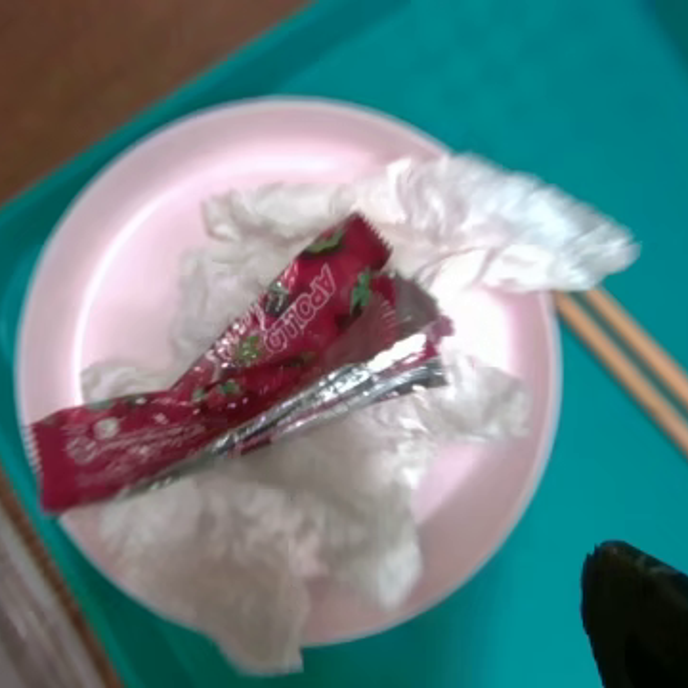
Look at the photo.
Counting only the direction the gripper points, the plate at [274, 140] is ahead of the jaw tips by 169 mm.
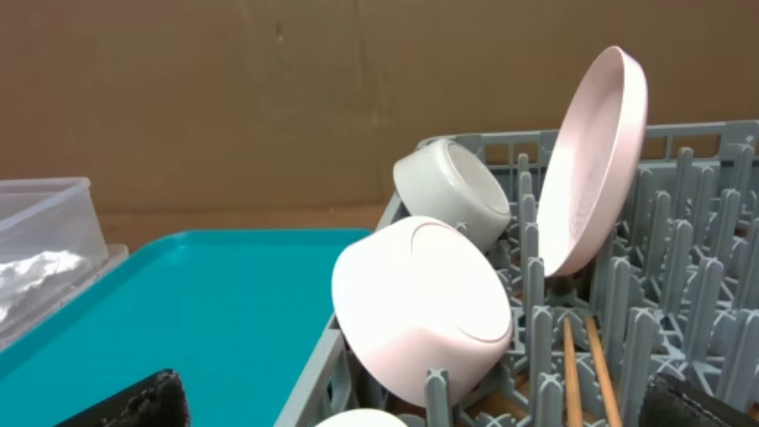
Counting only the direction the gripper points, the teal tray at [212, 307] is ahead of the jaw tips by 311 mm.
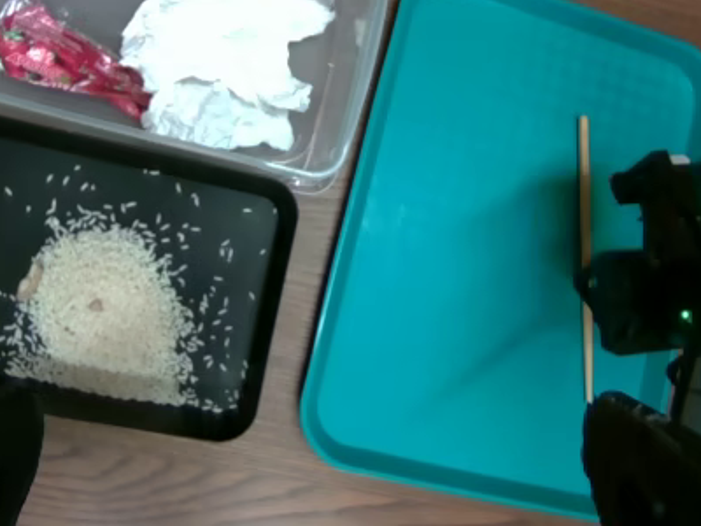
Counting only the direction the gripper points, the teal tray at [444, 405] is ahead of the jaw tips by 272 mm.
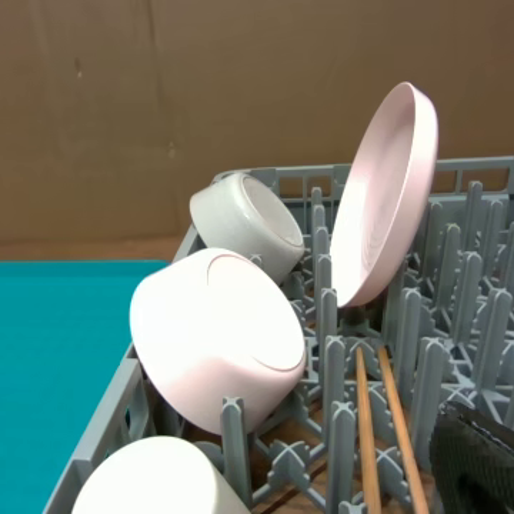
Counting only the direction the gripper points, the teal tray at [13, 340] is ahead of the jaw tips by 307 mm.
